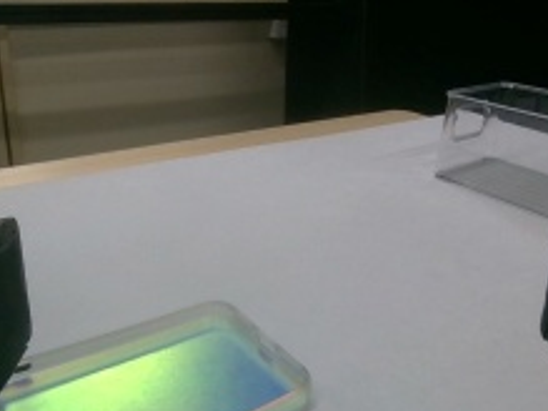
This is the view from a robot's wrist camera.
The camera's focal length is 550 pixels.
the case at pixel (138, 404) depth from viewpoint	215 millimeters.
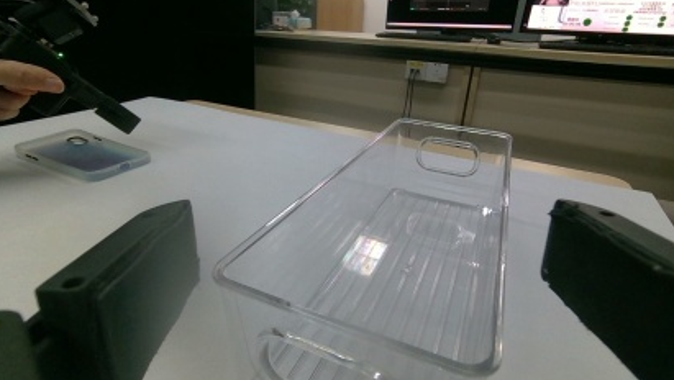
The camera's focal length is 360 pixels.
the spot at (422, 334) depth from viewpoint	200 millimeters.
